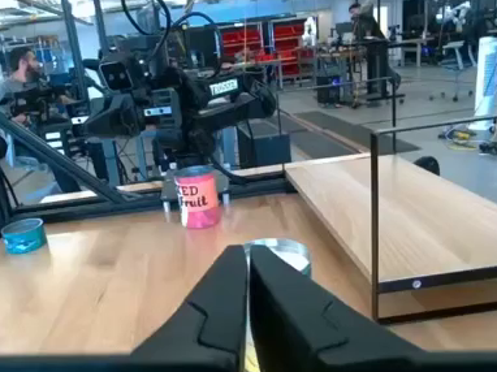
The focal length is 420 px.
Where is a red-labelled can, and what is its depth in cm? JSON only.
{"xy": [201, 208], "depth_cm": 65.3}
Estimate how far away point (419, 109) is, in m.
4.04
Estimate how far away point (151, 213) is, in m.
0.75
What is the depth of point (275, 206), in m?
0.71
